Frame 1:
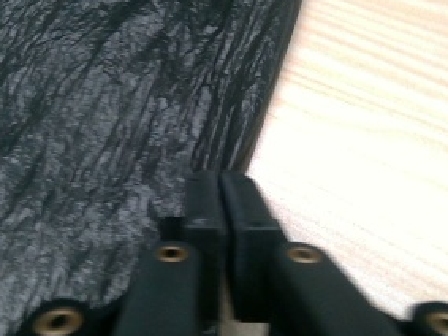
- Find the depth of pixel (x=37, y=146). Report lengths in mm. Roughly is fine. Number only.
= 119
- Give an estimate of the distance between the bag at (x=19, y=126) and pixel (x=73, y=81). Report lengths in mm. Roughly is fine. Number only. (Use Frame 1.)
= 28
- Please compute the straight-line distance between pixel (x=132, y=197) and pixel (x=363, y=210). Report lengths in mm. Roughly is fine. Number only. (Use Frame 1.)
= 76
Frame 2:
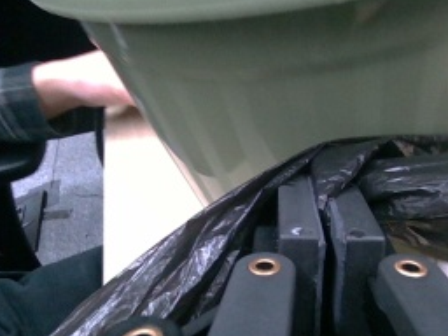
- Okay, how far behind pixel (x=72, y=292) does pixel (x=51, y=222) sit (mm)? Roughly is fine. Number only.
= 1111
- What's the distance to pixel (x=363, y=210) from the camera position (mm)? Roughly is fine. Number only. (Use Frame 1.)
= 119
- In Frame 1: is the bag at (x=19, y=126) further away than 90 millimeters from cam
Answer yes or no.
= Yes.
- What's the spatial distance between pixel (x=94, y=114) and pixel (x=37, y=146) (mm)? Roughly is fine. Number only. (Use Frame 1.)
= 24
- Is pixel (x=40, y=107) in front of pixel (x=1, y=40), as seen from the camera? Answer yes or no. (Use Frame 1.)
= Yes.
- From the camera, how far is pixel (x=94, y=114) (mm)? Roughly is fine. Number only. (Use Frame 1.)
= 125
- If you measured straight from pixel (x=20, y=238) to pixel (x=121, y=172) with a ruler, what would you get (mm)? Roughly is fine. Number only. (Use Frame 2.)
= 224
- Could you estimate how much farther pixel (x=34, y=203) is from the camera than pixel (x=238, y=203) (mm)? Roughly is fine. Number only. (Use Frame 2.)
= 1390
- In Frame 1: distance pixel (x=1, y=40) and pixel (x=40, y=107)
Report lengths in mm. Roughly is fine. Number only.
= 52
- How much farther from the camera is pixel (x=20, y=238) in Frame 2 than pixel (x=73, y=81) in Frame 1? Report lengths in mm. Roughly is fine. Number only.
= 371
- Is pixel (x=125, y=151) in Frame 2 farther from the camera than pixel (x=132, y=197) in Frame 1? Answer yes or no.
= Yes.
